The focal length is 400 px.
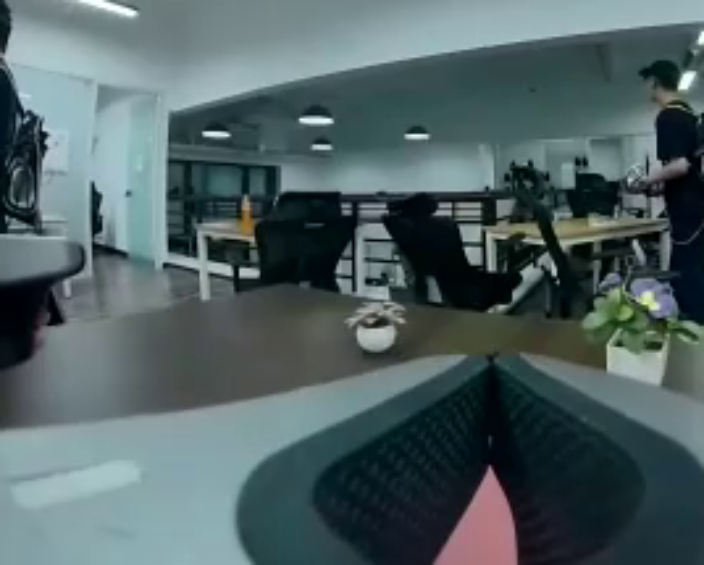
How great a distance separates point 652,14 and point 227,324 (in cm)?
284.9

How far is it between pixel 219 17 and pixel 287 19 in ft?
4.36

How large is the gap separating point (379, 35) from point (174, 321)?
10.112ft

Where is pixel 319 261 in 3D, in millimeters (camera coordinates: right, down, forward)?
(-172, -106, 2157)

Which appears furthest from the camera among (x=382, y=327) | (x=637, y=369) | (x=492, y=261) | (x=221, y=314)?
(x=492, y=261)

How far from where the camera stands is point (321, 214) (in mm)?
1968

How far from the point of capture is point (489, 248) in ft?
8.63

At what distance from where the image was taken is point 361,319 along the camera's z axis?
676 mm

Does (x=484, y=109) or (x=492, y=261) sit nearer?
(x=492, y=261)

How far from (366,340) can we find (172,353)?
339 mm

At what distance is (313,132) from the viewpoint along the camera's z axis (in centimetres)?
505.1

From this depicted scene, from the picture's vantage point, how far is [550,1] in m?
2.02

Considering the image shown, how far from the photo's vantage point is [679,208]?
5.027 ft

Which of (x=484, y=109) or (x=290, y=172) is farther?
(x=290, y=172)

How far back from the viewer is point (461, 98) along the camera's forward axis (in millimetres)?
4458

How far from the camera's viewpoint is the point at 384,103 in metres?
5.00

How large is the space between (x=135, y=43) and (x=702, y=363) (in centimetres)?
651.6

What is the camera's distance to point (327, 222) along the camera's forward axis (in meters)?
1.99

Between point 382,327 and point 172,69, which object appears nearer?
point 382,327

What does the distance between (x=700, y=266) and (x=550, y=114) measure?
3027 millimetres

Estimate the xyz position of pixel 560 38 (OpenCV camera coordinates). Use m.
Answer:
(1.371, -1.655, 2.066)

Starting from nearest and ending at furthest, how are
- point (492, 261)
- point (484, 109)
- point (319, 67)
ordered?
point (492, 261)
point (319, 67)
point (484, 109)

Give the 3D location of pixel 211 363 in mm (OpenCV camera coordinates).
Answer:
(-227, 135, 687)
